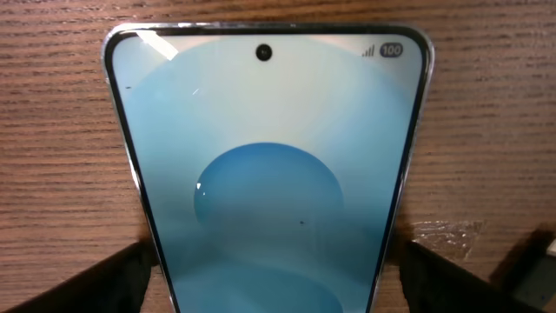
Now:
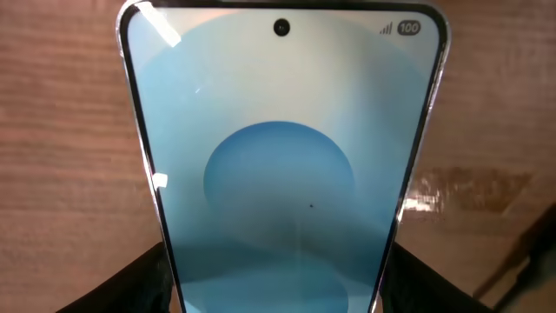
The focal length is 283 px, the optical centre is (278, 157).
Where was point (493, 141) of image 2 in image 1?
[435, 199]
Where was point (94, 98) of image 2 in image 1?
[77, 200]
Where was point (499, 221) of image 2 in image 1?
[463, 265]
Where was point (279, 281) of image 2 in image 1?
out of view
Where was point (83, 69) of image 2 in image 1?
[65, 180]
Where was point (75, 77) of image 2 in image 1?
[59, 186]
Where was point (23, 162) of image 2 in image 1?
[30, 251]
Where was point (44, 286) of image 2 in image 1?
out of view
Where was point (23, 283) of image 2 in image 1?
out of view
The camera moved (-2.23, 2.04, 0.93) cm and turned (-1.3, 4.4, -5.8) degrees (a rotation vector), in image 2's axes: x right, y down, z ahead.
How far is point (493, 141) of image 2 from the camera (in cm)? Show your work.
In image 1: (435, 199)
Lens distortion: small
Corrected for the turn = (435, 199) rotated by (1.3, -4.4, 5.8) degrees = (403, 205)
Parallax in x = 403 - 493 = -90 px
Pixels from centre = 403 - 278 = 125 px
Depth = (focal length * move right - pixels from centre * move ahead) / parallax = (283 * (-2.23) - 125 * 0.93) / (-90) = (-631.09 - 116.25) / (-90) = -747.34 / (-90) = 8.3 cm
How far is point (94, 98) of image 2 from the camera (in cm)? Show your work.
In image 1: (77, 200)
Lens distortion: small
Corrected for the turn = (77, 200) rotated by (1.3, -4.4, 5.8) degrees = (40, 173)
Parallax in y = 173 - 98 = 75 px
Pixels from centre = 173 - 157 = 16 px
Depth = (focal length * move down - pixels from centre * move ahead) / parallax = (283 * 2.04 - 16 * 0.93) / 75 = (577.32 - 14.88) / 75 = 562.44 / 75 = 7.5 cm
